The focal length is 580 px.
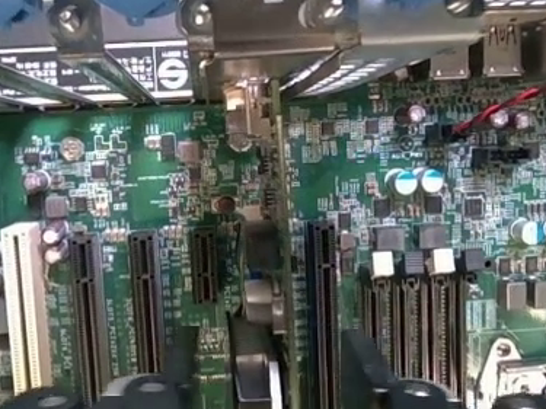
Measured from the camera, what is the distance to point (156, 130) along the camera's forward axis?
19.6 centimetres

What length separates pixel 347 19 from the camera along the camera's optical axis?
9.0cm

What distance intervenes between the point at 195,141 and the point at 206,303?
5.7cm

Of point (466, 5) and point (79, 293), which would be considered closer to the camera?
point (466, 5)

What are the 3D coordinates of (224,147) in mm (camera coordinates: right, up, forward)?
(-17, 20, 200)

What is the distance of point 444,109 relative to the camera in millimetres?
208

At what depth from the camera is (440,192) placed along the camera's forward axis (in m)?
0.211

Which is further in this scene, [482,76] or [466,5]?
[482,76]

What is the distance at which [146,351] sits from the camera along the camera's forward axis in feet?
0.651

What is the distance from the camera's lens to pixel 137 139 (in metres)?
0.196

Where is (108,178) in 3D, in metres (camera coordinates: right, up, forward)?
(-0.057, 0.009, 0.196)

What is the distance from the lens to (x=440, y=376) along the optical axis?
215 millimetres

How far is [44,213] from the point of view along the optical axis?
0.193 m

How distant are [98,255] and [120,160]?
0.110ft

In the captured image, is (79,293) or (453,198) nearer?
(79,293)

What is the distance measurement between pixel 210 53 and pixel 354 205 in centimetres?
12.4

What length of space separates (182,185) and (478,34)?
0.409 feet

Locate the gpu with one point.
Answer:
(256, 319)
